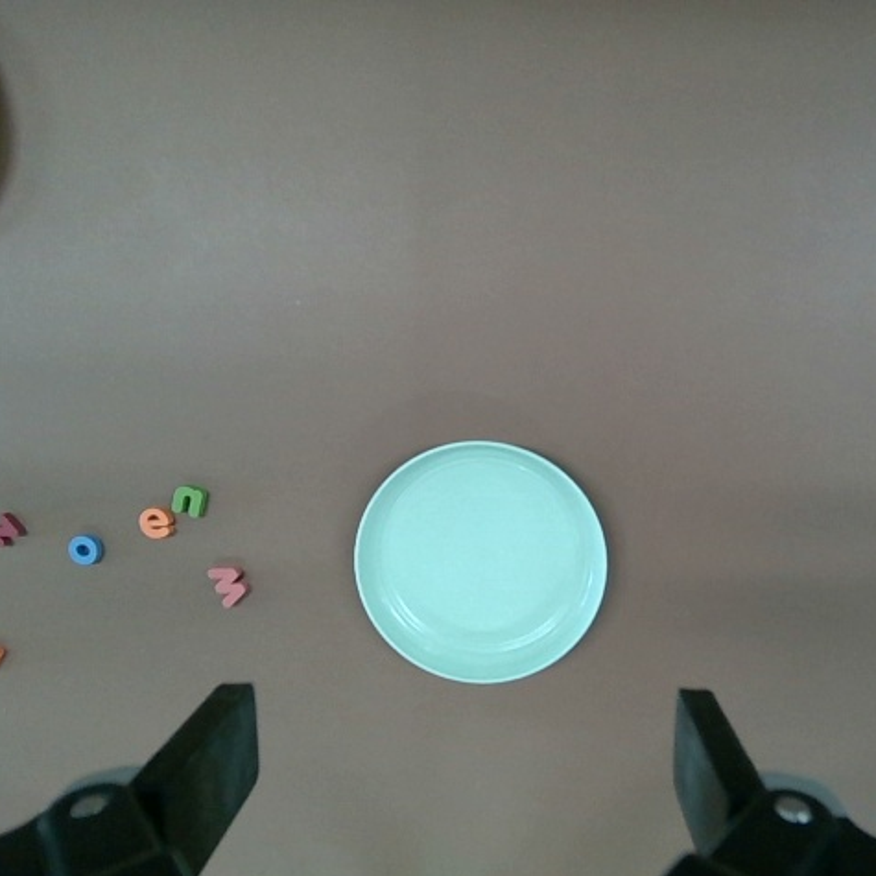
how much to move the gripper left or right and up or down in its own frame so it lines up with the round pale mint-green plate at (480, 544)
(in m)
0.017 m left and 0.068 m down
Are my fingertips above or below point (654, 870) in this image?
Above
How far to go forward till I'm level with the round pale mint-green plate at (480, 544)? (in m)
About 0.409 m
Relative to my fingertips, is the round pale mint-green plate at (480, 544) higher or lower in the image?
Higher
